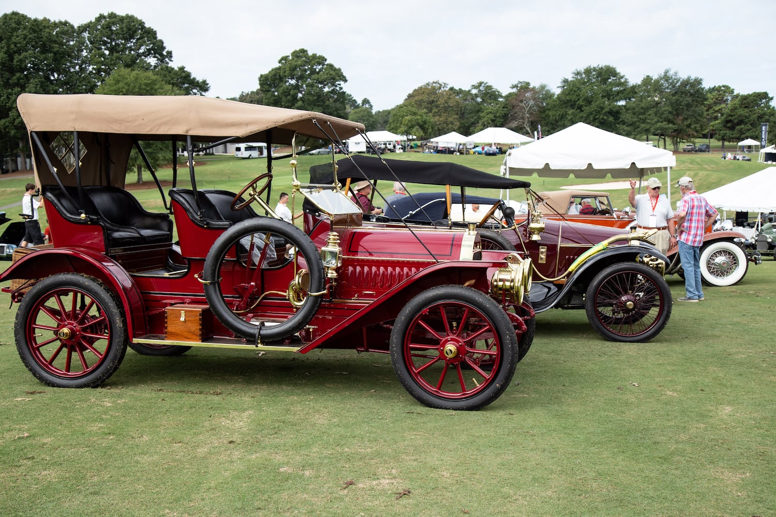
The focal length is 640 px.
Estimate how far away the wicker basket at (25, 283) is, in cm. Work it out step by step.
Endpoints: (27, 247), (23, 293)
Actual size ~ 39.4 cm
Size in the image = sqrt((27 - 23)**2 + (293 - 247)**2) = 46 px
Distance from the camera = focal length * actual size / size in the image = 640 * 39.4 / 46 = 548.2 cm
